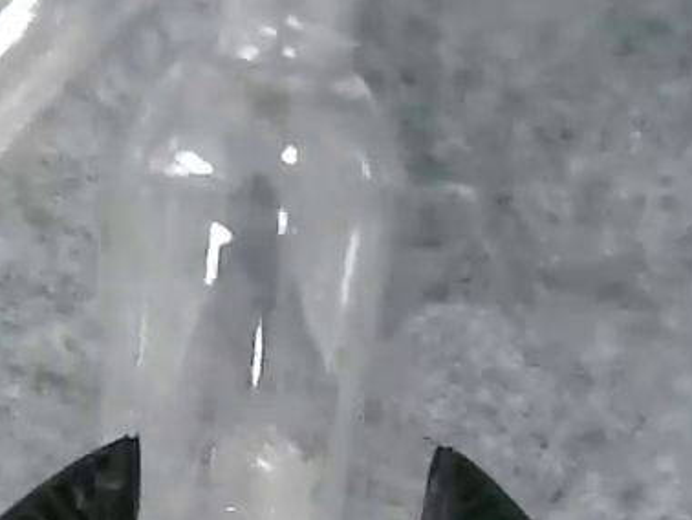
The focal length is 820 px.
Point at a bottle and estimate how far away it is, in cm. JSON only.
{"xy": [244, 218], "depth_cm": 14.5}
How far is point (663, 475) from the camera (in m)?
0.164
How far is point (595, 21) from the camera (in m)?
0.129
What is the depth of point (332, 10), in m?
0.130
